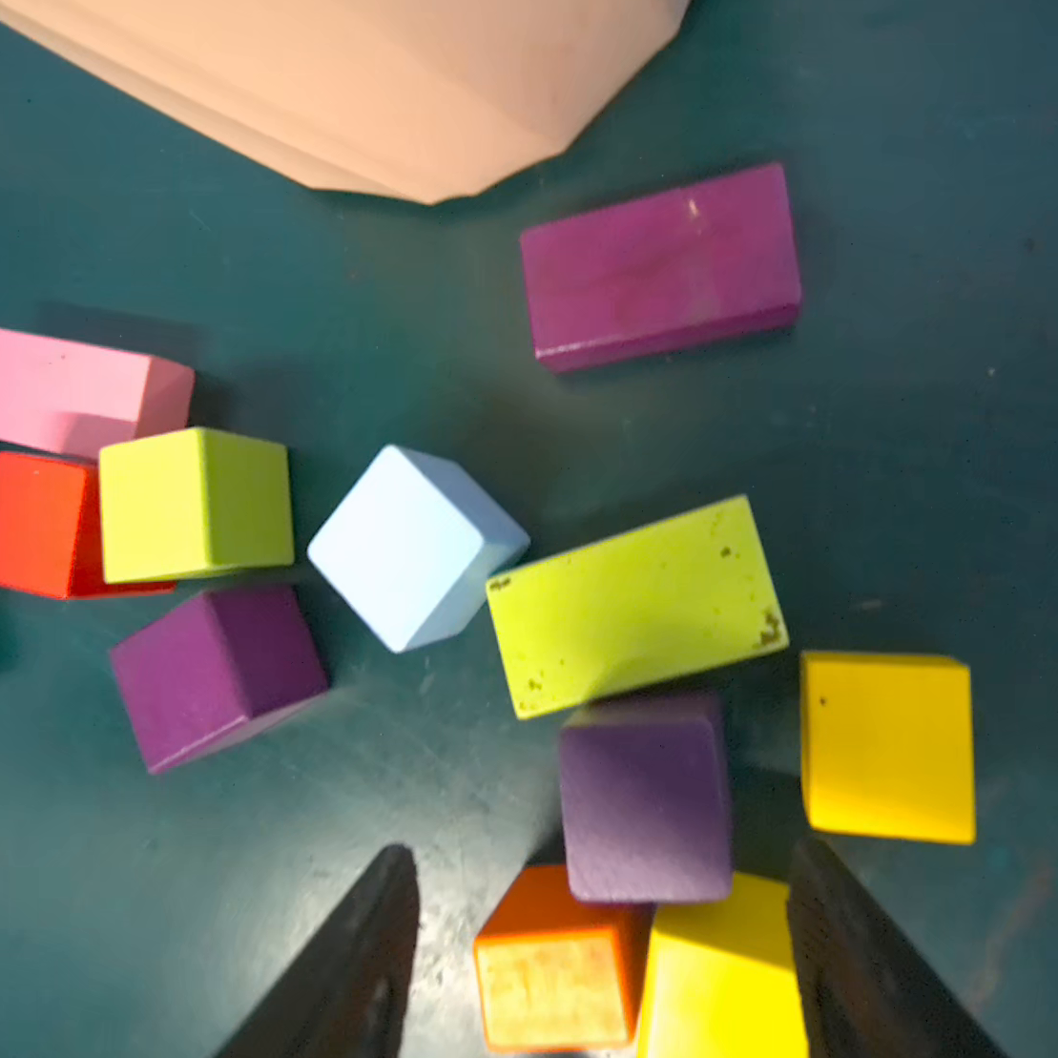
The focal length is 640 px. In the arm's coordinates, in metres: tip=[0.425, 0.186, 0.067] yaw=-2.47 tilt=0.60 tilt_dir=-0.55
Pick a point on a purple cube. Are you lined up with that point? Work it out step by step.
Purple cube: pixel (642, 758)
Where the gripper would land, going straight down: (620, 831)
Gap right in the image: about 0.005 m
Gap up in the image: about 0.013 m
Image right, in the arm's axes = (cos(yaw), sin(yaw)) = (cos(-2.47), sin(-2.47)) = (-0.783, -0.622)
Image up, in the arm's axes = (-sin(yaw), cos(yaw)) = (0.622, -0.783)
Move = gap right * image right + gap up * image up = 0.005 * (-0.783, -0.622) + 0.013 * (0.622, -0.783) = (0.004, -0.013) m
Target = tip + move = (0.425, 0.186) + (0.004, -0.013) = (0.429, 0.173) m
Length of the move = sqrt(0.004^2 + (-0.013)^2) = 0.014 m
Lined up (within 0.02 m)? 0.014 < 0.02, so yes
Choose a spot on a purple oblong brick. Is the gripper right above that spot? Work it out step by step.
Purple oblong brick: pixel (674, 270)
Where the gripper would land, going straight down: (620, 831)
Gap right in the image: about 0.010 m
Gap up in the image: about 0.104 m
Image right, in the arm's axes = (cos(yaw), sin(yaw)) = (cos(-2.47), sin(-2.47)) = (-0.783, -0.622)
Image up, in the arm's axes = (-sin(yaw), cos(yaw)) = (0.622, -0.783)
Move = gap right * image right + gap up * image up = 0.010 * (-0.783, -0.622) + 0.104 * (0.622, -0.783) = (0.057, -0.088) m
Target = tip + move = (0.425, 0.186) + (0.057, -0.088) = (0.482, 0.098) m
Length of the move = sqrt(0.057^2 + (-0.088)^2) = 0.105 m
Lined up (within 0.02 m)? 0.105 >= 0.02, so no
